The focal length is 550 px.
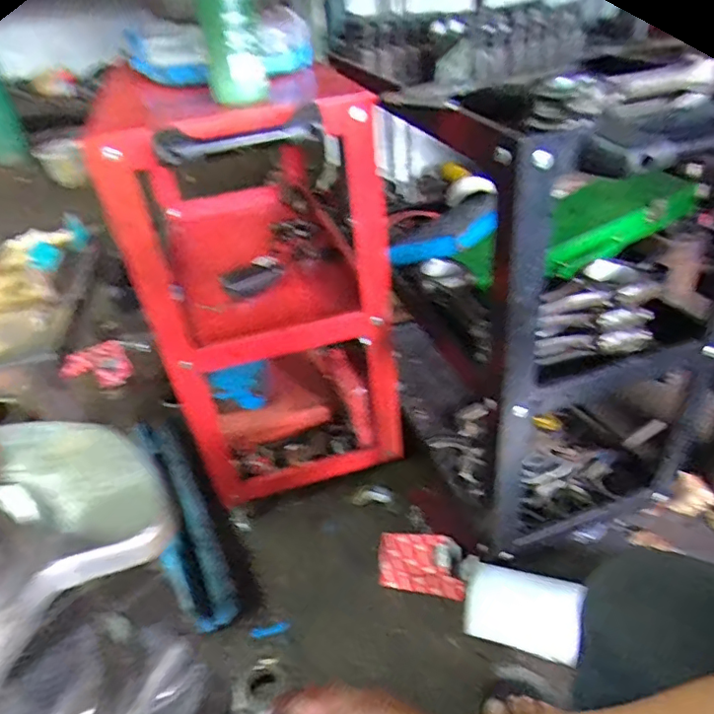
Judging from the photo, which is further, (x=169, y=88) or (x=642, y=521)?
(x=642, y=521)

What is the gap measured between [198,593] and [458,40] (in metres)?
0.90

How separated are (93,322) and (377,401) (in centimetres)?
90.4

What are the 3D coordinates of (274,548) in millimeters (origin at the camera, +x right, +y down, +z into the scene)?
(-150, 349, 999)

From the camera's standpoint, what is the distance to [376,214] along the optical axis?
75.7cm

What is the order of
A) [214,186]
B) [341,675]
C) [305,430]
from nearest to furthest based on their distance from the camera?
[341,675], [305,430], [214,186]

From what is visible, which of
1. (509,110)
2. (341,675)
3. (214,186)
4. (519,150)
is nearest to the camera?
(519,150)

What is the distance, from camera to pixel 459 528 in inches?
38.19

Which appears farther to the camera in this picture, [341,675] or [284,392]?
[284,392]

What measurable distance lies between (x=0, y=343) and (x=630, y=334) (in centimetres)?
112.4

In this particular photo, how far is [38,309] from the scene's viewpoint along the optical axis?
107.9 cm

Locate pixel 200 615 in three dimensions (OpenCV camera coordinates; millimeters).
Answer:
(-241, 400, 849)

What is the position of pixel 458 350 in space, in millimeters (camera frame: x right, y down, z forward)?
(141, -9, 766)

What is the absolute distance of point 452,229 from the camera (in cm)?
110.5

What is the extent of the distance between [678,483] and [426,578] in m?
0.50

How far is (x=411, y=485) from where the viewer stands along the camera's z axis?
3.285 feet

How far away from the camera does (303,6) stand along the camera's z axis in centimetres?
145.4

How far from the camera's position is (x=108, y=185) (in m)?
0.64

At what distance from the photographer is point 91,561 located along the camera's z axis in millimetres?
206

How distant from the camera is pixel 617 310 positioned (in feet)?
2.27

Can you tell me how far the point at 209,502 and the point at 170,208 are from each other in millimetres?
671
